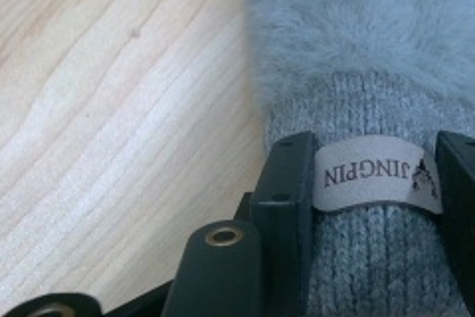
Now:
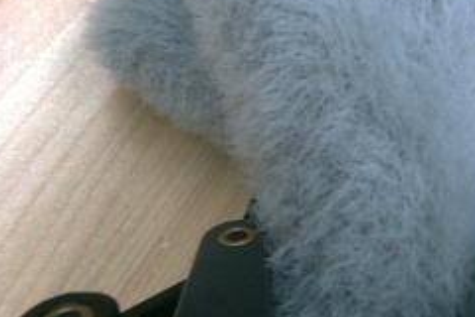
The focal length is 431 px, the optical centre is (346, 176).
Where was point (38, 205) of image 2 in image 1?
[215, 105]
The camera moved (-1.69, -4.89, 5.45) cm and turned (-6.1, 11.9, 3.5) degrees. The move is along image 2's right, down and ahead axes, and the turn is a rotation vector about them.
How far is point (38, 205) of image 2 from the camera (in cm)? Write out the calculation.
Match in image 1: (215, 105)
Lens distortion: small
With the camera's turn undone = (215, 105) rotated by (6.1, -11.9, -3.5) degrees = (98, 60)
Shift in y = 60 − 205 = -145 px
Pixels from centre = 60 − 176 = -116 px
Depth = (focal length × move down − pixels from centre × move ahead) / shift = (431 × (-4.89) − (-116) × 5.45) / (-145) = (-2107.59 − (-632.2)) / (-145) = -1475.39 / (-145) = 10.2 cm
